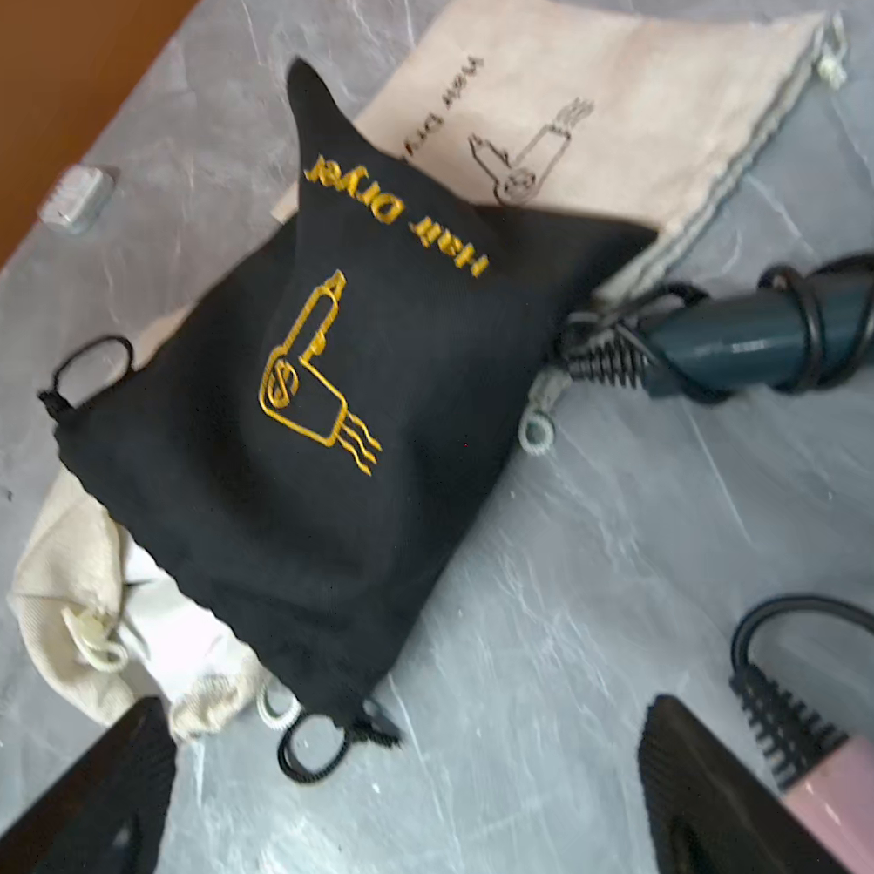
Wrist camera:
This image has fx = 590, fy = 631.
> Do we move right or left to line up with the black cloth bag at (297, 452)? Use a full sentence.
To center on the black cloth bag at (297, 452), the arm must translate left.
> Robot, how far forward along the gripper's pointing direction is the black cloth bag at (297, 452) from your fingertips? Use a full sentence.
Counting only the direction the gripper points, the black cloth bag at (297, 452) is ahead of the jaw tips by 13.7 centimeters.
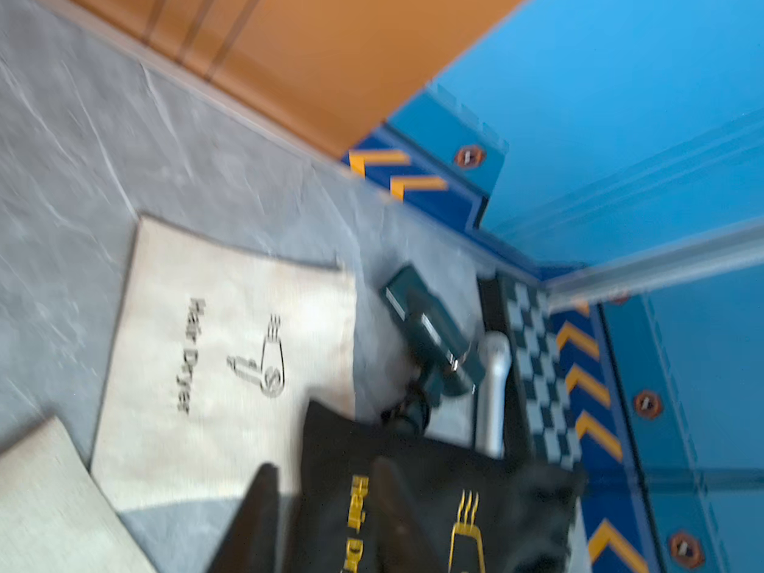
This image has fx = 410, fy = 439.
> Do we move right or left to line up with the black drawstring bag at (496, 508)? Use a full sentence.
To center on the black drawstring bag at (496, 508), the arm must translate right.
> Robot, how far forward along the gripper's pointing direction is the black drawstring bag at (496, 508) from your fingertips? Use a full sentence.
Counting only the direction the gripper points, the black drawstring bag at (496, 508) is ahead of the jaw tips by 12.6 centimeters.
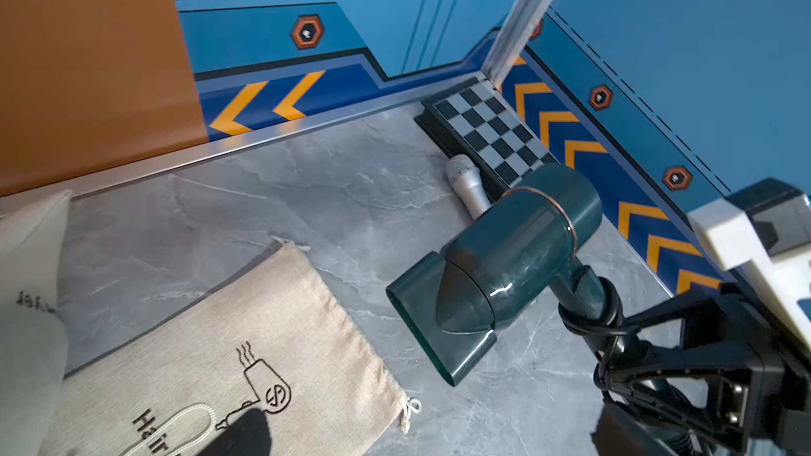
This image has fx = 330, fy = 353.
> Do we move right or left to line up with the beige cloth bag at (267, 347)? Use a full sentence.
To center on the beige cloth bag at (267, 347), the arm must translate left.
> Robot, how far forward along the gripper's pointing direction is the beige cloth bag at (267, 347) from your fingertips? Use a full sentence.
Counting only the direction the gripper points, the beige cloth bag at (267, 347) is ahead of the jaw tips by 19.1 centimeters.
